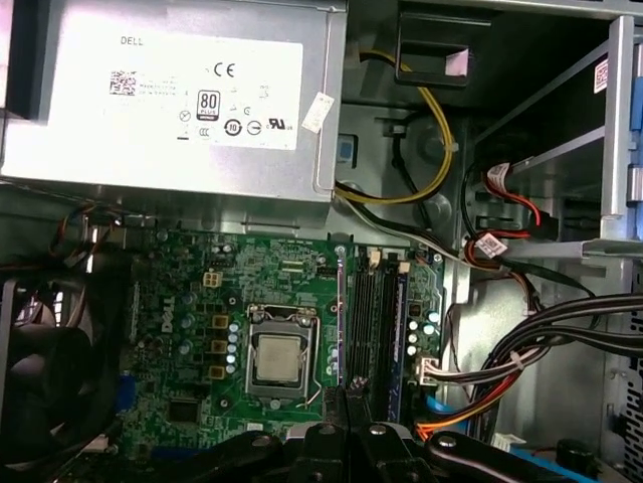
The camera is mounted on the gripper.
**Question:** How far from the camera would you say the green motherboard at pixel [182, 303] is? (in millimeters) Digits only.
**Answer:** 293

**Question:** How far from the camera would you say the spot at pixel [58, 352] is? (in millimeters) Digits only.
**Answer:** 185

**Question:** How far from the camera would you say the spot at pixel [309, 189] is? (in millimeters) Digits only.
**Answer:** 155

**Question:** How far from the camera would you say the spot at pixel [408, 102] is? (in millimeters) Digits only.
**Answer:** 297

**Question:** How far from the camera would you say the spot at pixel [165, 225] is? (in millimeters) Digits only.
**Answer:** 302

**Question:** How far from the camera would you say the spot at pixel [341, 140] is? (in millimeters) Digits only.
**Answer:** 311

